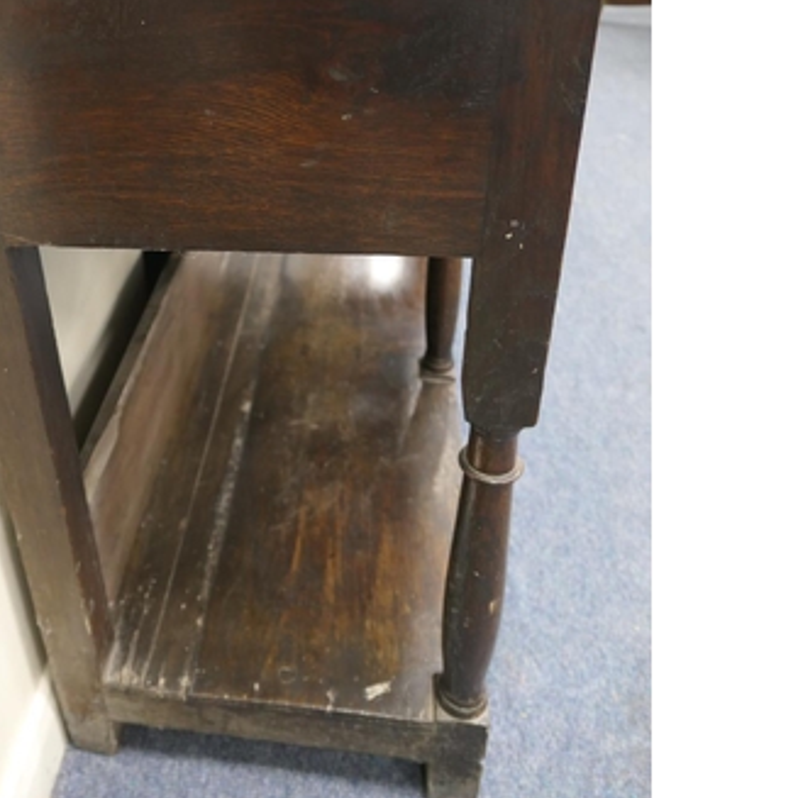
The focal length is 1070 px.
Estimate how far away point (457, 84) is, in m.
0.768
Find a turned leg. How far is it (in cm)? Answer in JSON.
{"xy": [508, 342], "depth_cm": 86.6}
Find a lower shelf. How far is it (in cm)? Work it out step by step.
Position in the image: (281, 503)
Edge pixels: (276, 255), (281, 738)
Size in pixels = sqrt((281 - 276)^2 + (738 - 255)^2) = 483 px
Real size: about 61.7 cm
Depth = focal length * real size / size in pixels = 1070 * 61.7 / 483 = 136.7 cm
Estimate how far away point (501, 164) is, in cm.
78.9
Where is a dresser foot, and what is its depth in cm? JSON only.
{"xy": [457, 760], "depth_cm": 112.3}
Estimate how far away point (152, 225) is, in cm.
85.9
